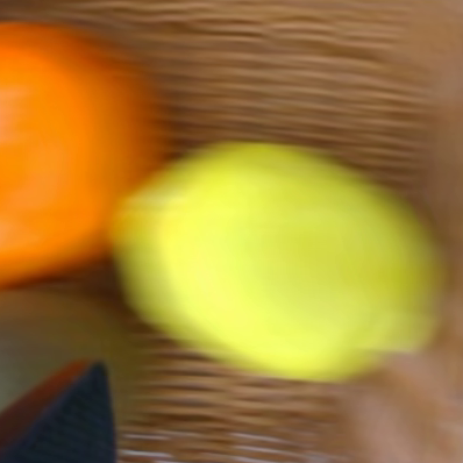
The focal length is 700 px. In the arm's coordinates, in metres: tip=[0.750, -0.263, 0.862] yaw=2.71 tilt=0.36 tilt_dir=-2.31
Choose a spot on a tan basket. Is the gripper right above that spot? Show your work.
Tan basket: at (394, 50)
Spot straight below the gripper: (306, 282)
Offset right in the image ≈ 0.031 m
Offset up in the image ≈ 0.080 m
Image right, in the arm's axes = (cos(yaw), sin(yaw)) = (cos(2.71), sin(2.71)) = (-0.908, 0.418)
Image up, in the arm's axes = (-sin(yaw), cos(yaw)) = (-0.418, -0.908)
Move = offset right · image right + offset up · image up = 0.031 · (-0.908, 0.418) + 0.080 · (-0.418, -0.908) = (-0.062, -0.060) m
New position = tip + move = (0.750, -0.263) + (-0.062, -0.060) = (0.688, -0.323) m
Length of the move = √((-0.062)² + (-0.060)²) = 0.086 m
Lined up (within 0.02 m)? 0.086 ≥ 0.02, so no
